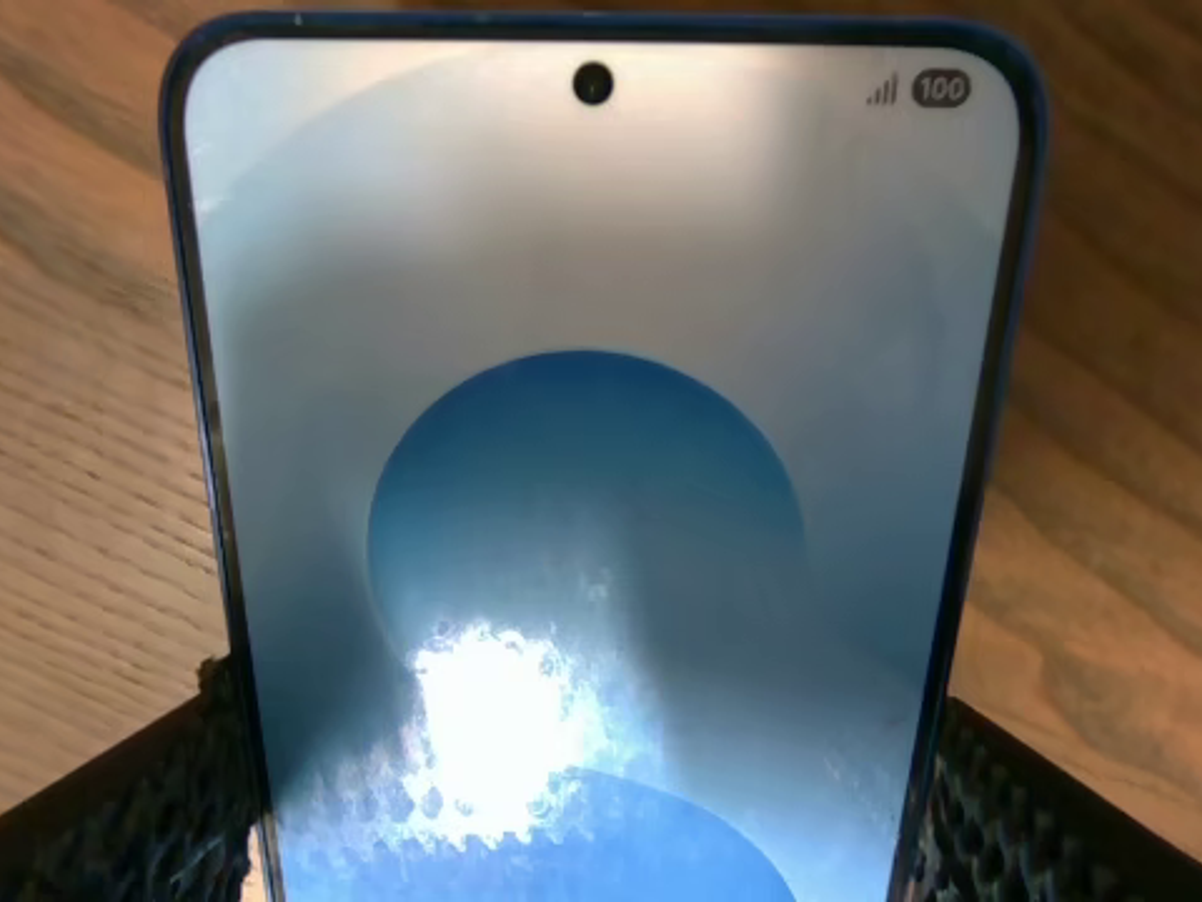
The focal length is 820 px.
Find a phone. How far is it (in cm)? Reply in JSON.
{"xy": [602, 251], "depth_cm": 7.3}
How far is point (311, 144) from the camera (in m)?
0.07
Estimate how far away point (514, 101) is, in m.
0.07
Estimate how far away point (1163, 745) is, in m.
0.13
